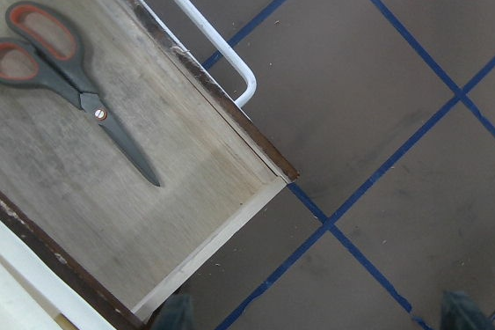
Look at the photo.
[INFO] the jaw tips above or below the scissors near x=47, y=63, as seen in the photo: Below.
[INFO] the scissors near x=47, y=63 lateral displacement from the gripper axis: Left: 218 millimetres.
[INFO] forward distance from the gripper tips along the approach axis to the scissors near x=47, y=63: 203 millimetres.
